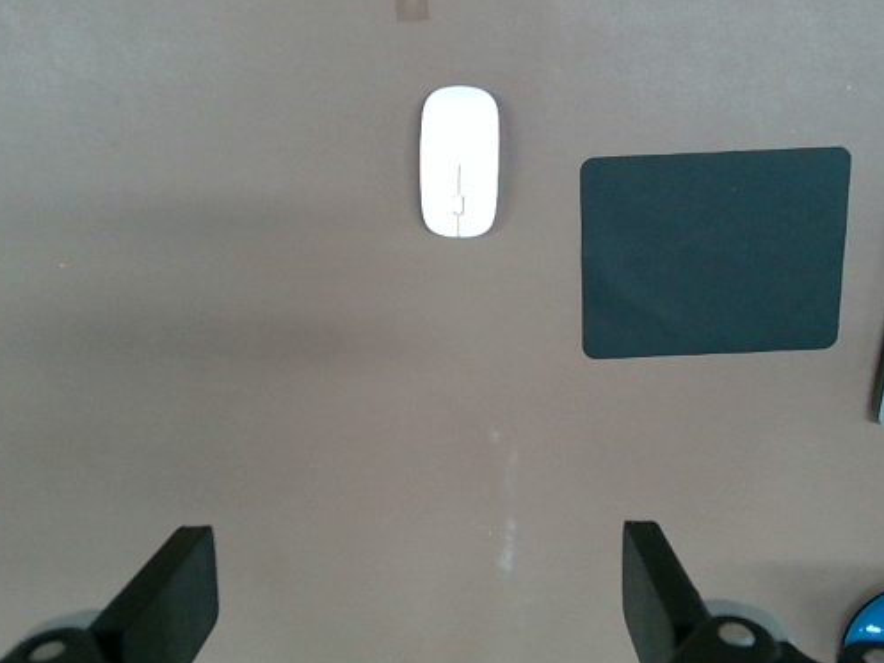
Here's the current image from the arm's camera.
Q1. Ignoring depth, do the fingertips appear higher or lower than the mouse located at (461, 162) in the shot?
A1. The fingertips are lower in the shot.

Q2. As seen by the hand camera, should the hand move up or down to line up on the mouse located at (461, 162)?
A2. Looks like up.

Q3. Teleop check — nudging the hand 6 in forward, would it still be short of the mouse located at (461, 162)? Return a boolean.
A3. true

